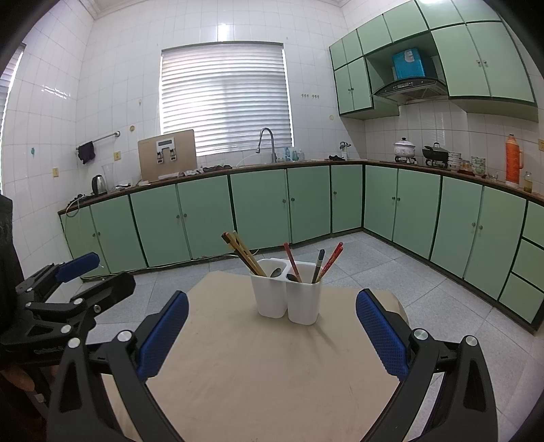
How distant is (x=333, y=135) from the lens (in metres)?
2.340

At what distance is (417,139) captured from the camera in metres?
1.685

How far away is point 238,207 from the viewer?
1728mm

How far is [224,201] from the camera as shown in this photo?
5.519 feet

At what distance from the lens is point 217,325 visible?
44.4 centimetres

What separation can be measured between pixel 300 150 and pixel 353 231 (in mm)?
1095

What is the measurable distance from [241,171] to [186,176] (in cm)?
45.1

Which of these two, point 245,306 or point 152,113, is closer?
point 245,306

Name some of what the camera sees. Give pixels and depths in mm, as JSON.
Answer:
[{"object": "spoon", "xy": [275, 272], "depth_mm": 408}, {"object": "beige table", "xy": [265, 371], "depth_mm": 320}, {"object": "white two-compartment utensil holder", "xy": [291, 298], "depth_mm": 411}]

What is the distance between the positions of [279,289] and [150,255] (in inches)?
64.60

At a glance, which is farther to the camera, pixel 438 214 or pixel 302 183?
pixel 302 183

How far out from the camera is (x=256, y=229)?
1.830 metres

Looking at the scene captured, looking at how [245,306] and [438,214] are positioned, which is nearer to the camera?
[245,306]

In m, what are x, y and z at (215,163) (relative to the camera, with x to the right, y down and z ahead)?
(-0.604, -0.720, 2.076)

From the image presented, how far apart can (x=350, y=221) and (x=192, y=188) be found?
1.605 m

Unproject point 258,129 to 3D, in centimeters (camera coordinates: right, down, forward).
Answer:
(-15.1, -111.5, 209.1)

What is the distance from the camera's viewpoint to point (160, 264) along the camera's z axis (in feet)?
5.515

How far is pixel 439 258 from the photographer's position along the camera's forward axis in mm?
1242
